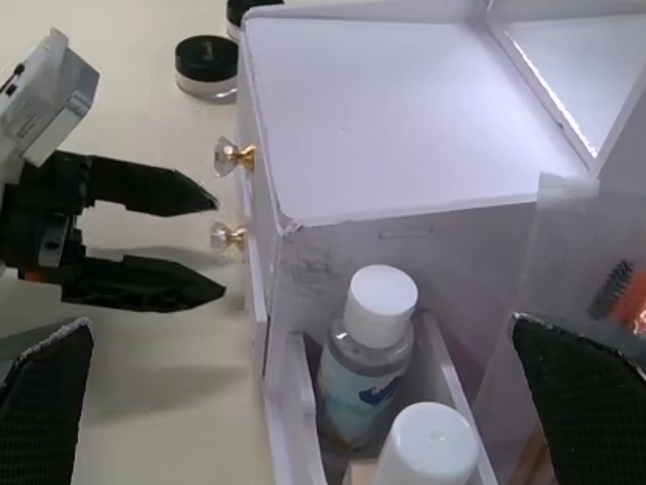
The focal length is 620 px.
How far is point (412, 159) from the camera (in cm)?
24.3
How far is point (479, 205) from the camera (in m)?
0.215
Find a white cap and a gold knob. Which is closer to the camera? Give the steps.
White cap: at (383, 293), depth ≈ 20.3 cm
Gold knob: at (230, 156), depth ≈ 29.0 cm
Depths: 20.3 < 29.0
Answer: white cap
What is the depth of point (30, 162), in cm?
27.3
